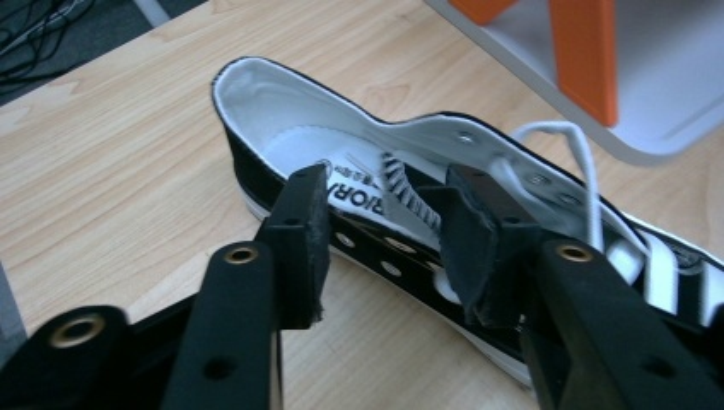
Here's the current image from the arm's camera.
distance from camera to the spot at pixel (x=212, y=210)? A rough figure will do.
That's 21 cm.
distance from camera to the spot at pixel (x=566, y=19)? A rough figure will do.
That's 20 cm.
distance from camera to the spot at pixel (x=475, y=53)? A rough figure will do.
That's 26 cm.
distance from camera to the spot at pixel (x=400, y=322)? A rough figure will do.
That's 18 cm.
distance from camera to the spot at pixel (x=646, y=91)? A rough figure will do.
That's 23 cm.
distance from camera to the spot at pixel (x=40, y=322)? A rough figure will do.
That's 19 cm.
